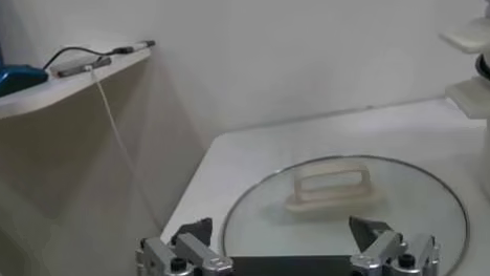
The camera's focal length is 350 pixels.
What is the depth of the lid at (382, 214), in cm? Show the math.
Physical size: about 28.6 cm
Endpoints: (239, 198), (468, 225)
Apparent size = sqrt((468 - 239)^2 + (225 - 198)^2) = 231 px
Distance from the camera = focal length * physical size / apparent size = 350 * 28.6 / 231 = 43.3 cm
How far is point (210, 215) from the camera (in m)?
0.478
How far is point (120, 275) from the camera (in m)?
1.003
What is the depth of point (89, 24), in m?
0.725
